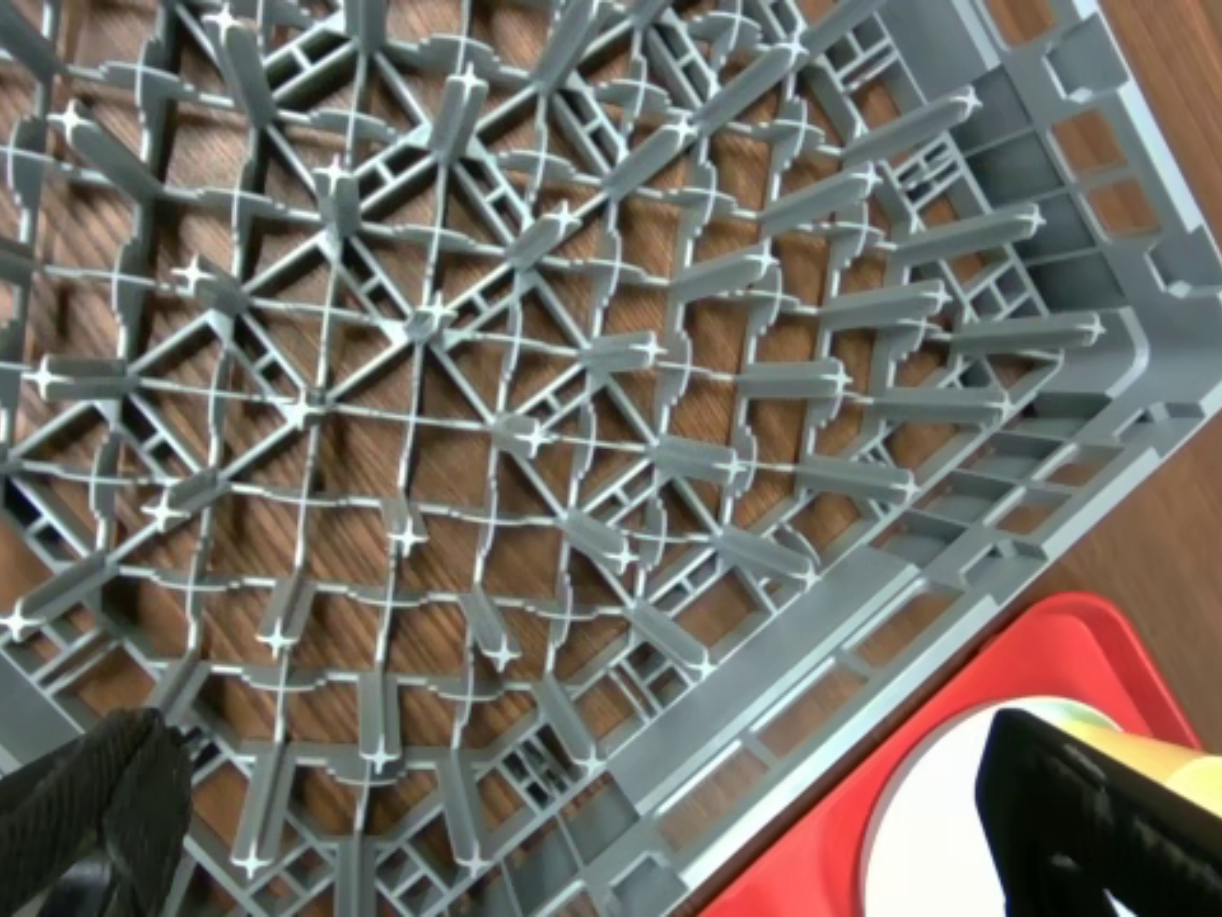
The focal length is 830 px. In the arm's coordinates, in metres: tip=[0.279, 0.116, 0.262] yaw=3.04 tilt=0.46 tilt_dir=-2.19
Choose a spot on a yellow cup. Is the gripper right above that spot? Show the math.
Yellow cup: pixel (1207, 778)
Spot straight below the gripper: (429, 501)
Gap right in the image ≈ 0.337 m
Gap up in the image ≈ -0.120 m
Image right, in the arm's axes = (cos(yaw), sin(yaw)) = (cos(3.04), sin(3.04)) = (-0.995, 0.101)
Image up, in the arm's axes = (-sin(yaw), cos(yaw)) = (-0.101, -0.995)
Move = gap right × image right + gap up × image up = 0.337 × (-0.995, 0.101) + (-0.120) × (-0.101, -0.995) = (-0.323, 0.153) m
Goal = tip + move = (0.279, 0.116) + (-0.323, 0.153) = (-0.044, 0.269) m
Distance to move = √((-0.323)² + 0.153²) = 0.357 m
Lined up (within 0.02 m)? 0.357 ≥ 0.02, so no
